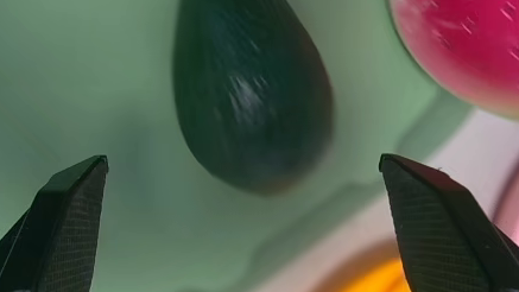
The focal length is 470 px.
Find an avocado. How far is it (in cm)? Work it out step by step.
Pixel: (251, 78)
Edge pixels: (177, 111), (306, 30)
Size in pixels = sqrt((306 - 177)^2 + (111 - 30)^2) = 152 px
Physical size ≈ 5.8 cm
Depth = focal length * physical size / size in pixels = 470 * 5.8 / 152 = 17.9 cm
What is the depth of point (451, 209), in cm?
9.3
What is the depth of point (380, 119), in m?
0.221
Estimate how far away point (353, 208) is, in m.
0.228
